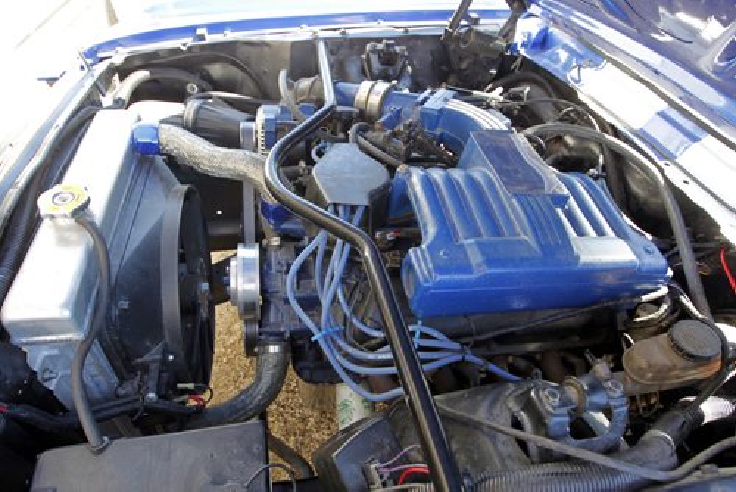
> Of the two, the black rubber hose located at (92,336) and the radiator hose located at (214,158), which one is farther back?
The radiator hose.
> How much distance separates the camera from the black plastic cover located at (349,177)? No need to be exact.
About 1059 millimeters.
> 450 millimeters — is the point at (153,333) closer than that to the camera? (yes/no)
No.
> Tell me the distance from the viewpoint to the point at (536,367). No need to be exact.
About 1090 millimeters.
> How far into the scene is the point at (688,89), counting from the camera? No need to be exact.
About 1161 millimeters.
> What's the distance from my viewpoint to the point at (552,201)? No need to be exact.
About 991 millimeters.
